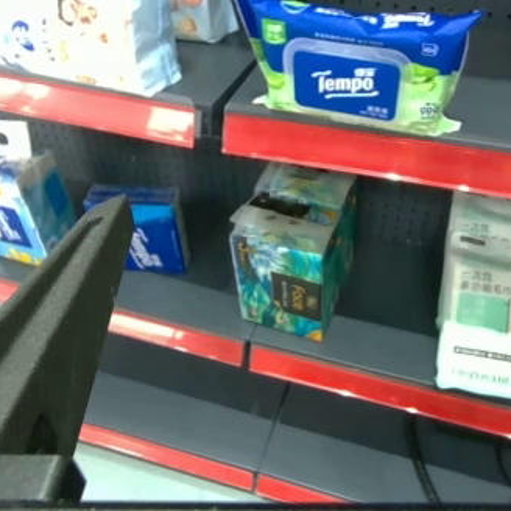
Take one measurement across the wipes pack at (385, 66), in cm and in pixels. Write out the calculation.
Physical size ≈ 18.2 cm
Edge pixels: (255, 55), (460, 73)
Size in the image = √((460 - 255)² + (73 - 55)²) = 206 px
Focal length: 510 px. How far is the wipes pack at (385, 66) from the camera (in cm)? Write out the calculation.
Depth = focal length · physical size / size in the image = 510 · 18.2 / 206 = 45.1 cm
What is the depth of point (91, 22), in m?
0.483
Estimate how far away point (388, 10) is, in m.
0.683
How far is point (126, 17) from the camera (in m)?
0.468
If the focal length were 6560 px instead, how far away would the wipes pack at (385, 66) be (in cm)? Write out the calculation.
Depth = focal length · physical size / size in the image = 6560 · 18.2 / 206 = 579.6 cm
